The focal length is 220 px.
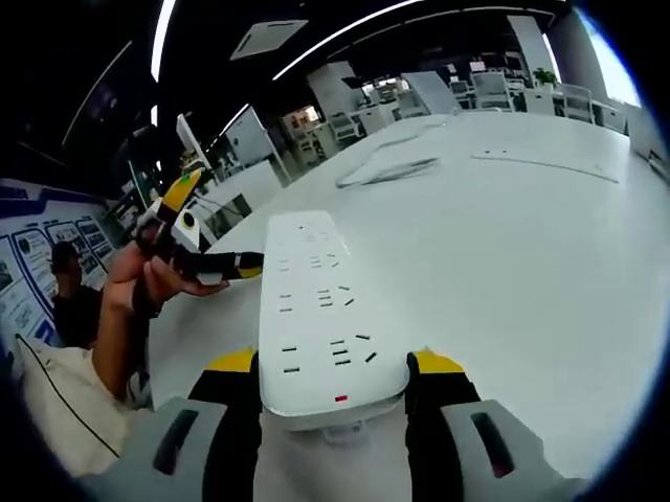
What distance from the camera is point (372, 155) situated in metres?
0.51

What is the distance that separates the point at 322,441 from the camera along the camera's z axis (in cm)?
9.4

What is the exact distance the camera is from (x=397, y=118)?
10.087ft

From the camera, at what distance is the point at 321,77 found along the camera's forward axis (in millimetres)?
4343

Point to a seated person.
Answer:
(73, 282)

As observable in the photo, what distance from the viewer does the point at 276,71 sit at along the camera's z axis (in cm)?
369.0

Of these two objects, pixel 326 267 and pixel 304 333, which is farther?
pixel 326 267

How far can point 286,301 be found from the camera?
136mm

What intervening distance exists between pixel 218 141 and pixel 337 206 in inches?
213.11

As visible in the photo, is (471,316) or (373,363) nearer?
(373,363)

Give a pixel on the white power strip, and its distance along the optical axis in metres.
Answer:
(319, 303), 0.132 metres

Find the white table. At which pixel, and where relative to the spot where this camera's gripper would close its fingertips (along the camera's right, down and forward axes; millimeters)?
(523,272), offset (132, -42, -7)

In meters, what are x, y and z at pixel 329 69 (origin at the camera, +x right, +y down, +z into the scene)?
(-0.125, -4.633, 4.083)

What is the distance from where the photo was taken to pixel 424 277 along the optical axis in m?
0.16

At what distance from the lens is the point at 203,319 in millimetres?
241

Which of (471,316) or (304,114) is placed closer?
(471,316)

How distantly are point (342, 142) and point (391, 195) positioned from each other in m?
4.01

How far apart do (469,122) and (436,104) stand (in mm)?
636

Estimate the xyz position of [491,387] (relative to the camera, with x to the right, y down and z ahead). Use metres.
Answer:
(0.086, 0.073, 0.081)

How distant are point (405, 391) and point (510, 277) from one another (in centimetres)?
11.6
